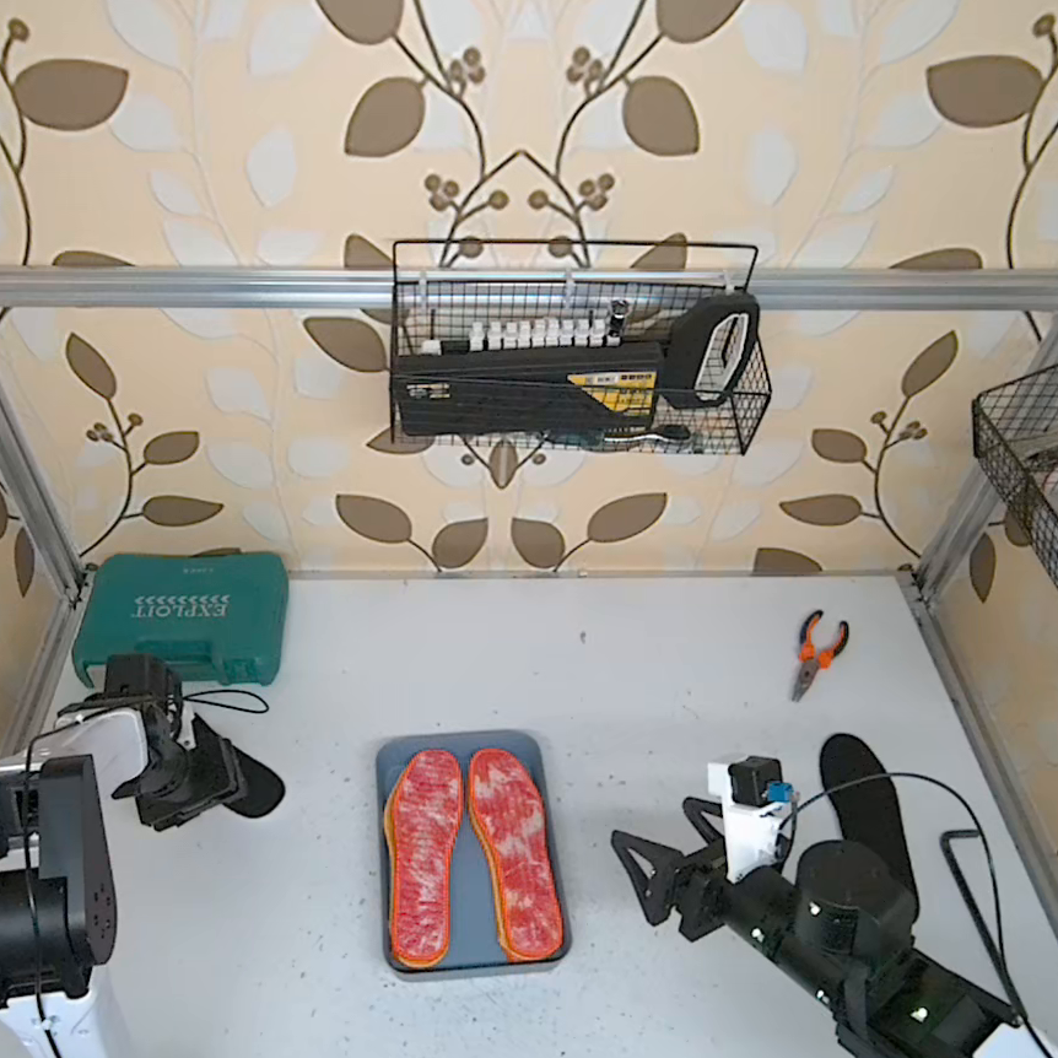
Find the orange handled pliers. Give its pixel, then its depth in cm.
(811, 657), 113.1 cm
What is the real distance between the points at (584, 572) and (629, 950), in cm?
54.7
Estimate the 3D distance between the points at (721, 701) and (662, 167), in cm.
58.5
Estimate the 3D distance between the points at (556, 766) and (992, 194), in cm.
71.8
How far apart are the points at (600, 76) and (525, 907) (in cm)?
77.2
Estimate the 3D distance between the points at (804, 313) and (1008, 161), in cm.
21.1
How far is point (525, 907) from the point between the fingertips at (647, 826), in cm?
18.6
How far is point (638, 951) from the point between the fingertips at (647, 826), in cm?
18.8
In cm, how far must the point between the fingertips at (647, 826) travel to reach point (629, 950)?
19.2
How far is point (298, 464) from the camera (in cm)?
112.4
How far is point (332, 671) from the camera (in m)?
1.121
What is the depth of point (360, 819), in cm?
99.6
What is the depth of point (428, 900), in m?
0.914
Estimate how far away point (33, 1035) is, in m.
0.555
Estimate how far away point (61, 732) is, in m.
0.664
